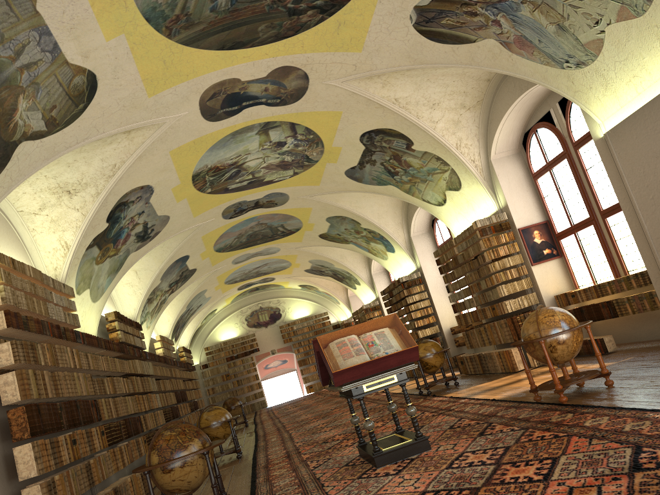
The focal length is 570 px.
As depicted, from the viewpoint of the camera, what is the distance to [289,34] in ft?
34.5

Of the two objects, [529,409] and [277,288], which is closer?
[529,409]

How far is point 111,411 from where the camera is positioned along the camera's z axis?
13221 mm

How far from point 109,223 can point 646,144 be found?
37.7 feet

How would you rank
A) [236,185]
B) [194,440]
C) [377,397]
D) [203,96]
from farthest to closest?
[377,397], [236,185], [203,96], [194,440]

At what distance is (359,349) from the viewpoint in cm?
795

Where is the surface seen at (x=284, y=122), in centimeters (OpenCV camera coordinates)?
(-112, -336, 1412)

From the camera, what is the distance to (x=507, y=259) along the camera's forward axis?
1419 centimetres

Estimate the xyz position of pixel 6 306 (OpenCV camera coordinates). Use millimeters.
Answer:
(-5121, 752, 9036)

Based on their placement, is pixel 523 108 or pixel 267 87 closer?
pixel 267 87

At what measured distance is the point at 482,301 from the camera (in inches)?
607

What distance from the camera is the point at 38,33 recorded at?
7567 millimetres

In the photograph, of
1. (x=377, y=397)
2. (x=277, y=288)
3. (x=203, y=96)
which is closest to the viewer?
(x=203, y=96)

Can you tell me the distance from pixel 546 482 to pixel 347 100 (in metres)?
10.2

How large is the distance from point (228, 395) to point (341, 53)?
2902 centimetres

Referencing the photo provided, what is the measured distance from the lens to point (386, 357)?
7.78 m

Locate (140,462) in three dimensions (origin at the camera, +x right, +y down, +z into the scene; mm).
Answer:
(-5772, 6189, 17377)

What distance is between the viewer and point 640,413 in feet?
20.6

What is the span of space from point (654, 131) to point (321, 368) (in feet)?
21.5

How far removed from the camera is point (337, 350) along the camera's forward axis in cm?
801

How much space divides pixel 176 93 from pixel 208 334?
94.1 ft

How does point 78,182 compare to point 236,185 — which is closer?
point 78,182

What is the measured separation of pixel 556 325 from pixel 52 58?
8287 millimetres
